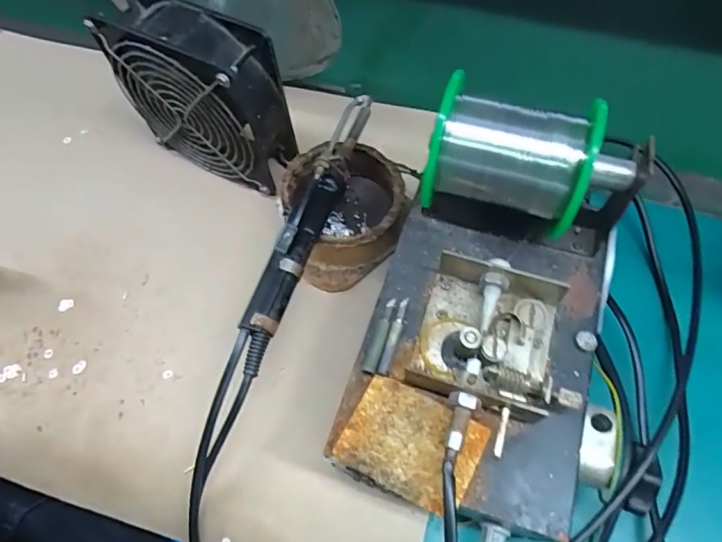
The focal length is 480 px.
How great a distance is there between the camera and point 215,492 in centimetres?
28.1

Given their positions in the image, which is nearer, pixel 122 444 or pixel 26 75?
pixel 122 444

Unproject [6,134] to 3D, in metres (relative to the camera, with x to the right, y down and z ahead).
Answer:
(-0.315, -0.121, 0.428)

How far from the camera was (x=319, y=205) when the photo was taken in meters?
0.310

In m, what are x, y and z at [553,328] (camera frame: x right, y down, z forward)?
(0.098, 0.029, 0.246)

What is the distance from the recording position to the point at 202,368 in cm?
31.8

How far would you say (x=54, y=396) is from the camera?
31.1 centimetres

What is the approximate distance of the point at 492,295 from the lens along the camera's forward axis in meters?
0.240

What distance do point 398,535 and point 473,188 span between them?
0.628ft

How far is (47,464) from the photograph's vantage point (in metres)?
0.302

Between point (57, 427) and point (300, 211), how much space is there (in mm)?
205

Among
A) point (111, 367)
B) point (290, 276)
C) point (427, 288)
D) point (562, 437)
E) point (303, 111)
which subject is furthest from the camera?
point (303, 111)

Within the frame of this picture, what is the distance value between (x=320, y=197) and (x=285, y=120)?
0.207 ft

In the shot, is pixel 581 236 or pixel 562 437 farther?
pixel 581 236

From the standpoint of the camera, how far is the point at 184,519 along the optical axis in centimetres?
28.8

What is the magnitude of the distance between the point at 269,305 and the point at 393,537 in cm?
14.4

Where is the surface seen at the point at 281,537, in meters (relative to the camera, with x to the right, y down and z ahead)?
(-0.044, 0.148, 0.269)

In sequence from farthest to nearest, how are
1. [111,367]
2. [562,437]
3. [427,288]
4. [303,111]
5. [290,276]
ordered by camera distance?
[303,111]
[111,367]
[290,276]
[427,288]
[562,437]

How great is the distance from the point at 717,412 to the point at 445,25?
37.1cm

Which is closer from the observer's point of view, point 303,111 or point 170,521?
point 170,521

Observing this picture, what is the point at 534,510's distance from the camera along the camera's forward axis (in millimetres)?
211

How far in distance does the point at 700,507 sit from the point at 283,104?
0.352m

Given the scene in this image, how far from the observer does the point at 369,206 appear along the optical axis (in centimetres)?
36.2
